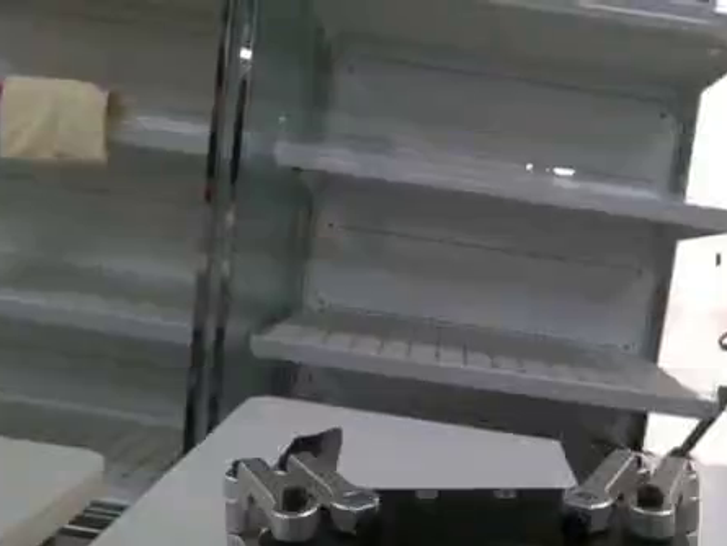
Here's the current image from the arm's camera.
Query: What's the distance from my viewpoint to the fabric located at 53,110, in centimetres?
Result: ~96.3cm
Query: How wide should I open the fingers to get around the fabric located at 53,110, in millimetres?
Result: ~187mm
